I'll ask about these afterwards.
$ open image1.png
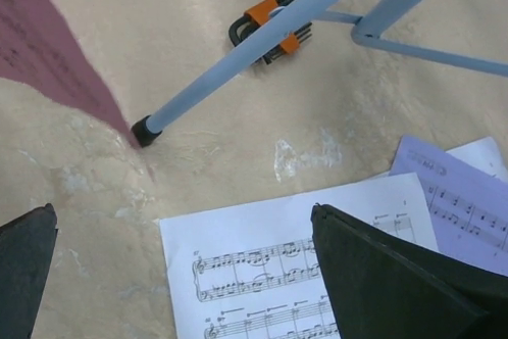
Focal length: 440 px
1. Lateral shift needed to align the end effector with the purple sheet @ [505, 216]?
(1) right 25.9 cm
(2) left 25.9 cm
(1)
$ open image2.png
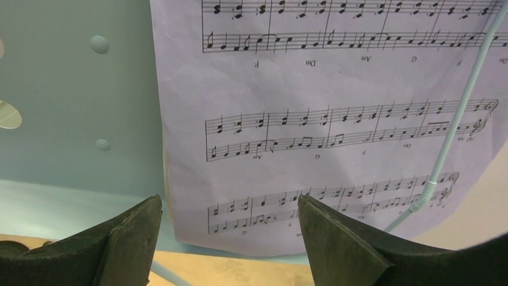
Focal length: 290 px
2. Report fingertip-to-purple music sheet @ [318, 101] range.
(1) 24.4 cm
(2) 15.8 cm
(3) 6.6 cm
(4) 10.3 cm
(3)
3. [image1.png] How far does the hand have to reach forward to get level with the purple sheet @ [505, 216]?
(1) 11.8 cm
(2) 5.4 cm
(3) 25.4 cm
(1)
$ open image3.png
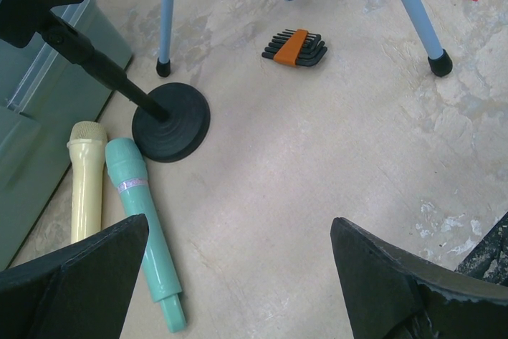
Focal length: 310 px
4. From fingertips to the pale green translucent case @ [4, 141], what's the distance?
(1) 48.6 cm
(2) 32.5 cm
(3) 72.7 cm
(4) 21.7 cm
(2)
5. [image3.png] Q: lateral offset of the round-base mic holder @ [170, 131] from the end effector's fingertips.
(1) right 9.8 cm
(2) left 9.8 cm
(2)
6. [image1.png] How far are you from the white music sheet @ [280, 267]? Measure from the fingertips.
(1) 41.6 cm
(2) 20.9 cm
(2)
